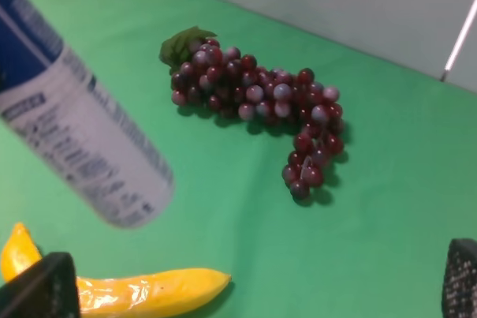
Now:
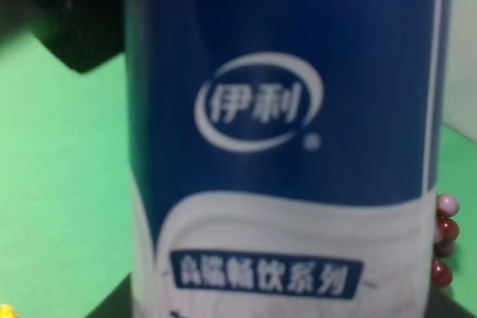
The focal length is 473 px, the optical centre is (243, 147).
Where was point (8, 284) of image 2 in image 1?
[19, 214]
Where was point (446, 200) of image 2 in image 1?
[329, 89]
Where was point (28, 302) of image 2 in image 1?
[37, 222]
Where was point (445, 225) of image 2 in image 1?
[331, 107]
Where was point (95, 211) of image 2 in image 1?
hidden
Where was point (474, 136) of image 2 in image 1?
[360, 44]
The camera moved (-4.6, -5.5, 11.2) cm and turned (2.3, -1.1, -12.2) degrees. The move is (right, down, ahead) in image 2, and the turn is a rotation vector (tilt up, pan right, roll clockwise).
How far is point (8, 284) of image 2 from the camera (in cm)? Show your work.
Same point in image 1: (19, 214)
Lens distortion: small
With the camera's turn undone = (19, 214) rotated by (-2.3, 1.1, 12.2) degrees = (18, 185)
Disparity in y = 185 − 284 = -99 px
Pixels from centre = 185 − 147 = 38 px
Depth = (focal length × move down − pixels from centre × move ahead) / disparity = (473 × (-5.5) − 38 × 11.2) / (-99) = (-2601.5 − 425.6) / (-99) = -3027.1 / (-99) = 30.6 cm
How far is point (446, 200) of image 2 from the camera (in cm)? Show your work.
Same point in image 1: (329, 89)
Lens distortion: small
With the camera's turn undone = (329, 89) rotated by (-2.3, 1.1, 12.2) degrees = (346, 128)
Disparity in x = 346 − 446 = -100 px
Pixels from centre = 346 − 243 = 103 px
Depth = (focal length × move right − pixels from centre × move ahead) / disparity = (473 × (-4.6) − 103 × 11.2) / (-100) = (-2175.8 − 1153.6) / (-100) = -3329.4 / (-100) = 33.3 cm
